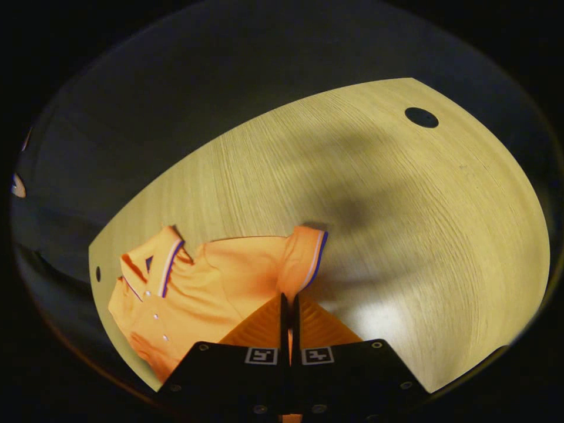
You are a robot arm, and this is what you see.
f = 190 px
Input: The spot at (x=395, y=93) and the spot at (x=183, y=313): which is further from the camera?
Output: the spot at (x=395, y=93)
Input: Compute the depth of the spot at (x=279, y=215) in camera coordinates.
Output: approx. 20.1 cm
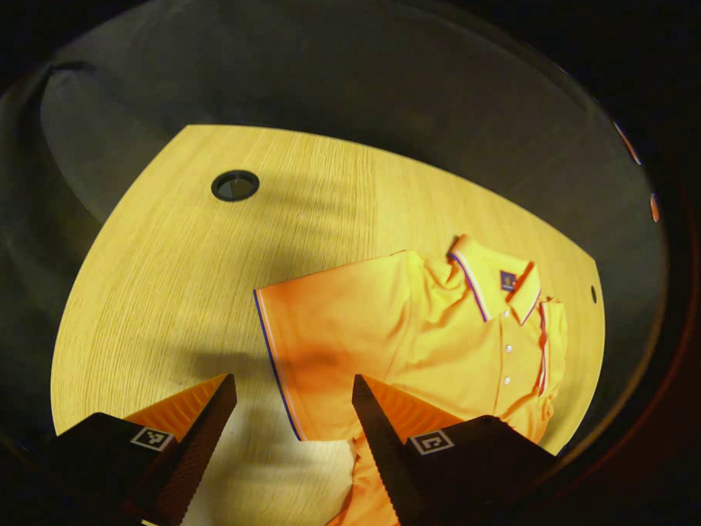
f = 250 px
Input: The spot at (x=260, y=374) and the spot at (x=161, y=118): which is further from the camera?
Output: the spot at (x=161, y=118)
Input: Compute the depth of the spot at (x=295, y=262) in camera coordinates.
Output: approx. 23.0 cm
